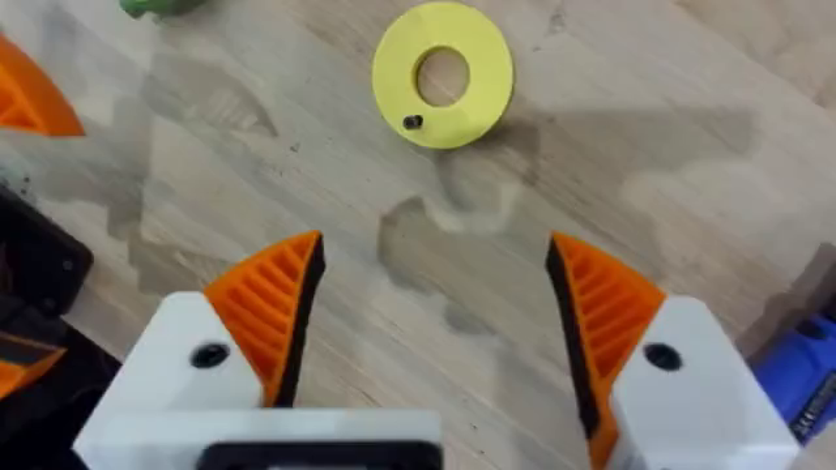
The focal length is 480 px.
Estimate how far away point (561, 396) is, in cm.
33.9
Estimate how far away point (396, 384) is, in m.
0.358
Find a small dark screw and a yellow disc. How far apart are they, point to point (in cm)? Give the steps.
Small dark screw: pixel (210, 354), depth ~ 14.5 cm
Yellow disc: pixel (439, 25), depth ~ 29.2 cm
Offset in the image plane ~ 17.9 cm
Depth offset = 29.2 - 14.5 = 14.7 cm
Distance = sqrt(offset in the image plane**2 + depth offset**2) = sqrt(17.9**2 + 14.7**2) = 23.2 cm
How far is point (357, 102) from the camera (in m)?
0.323
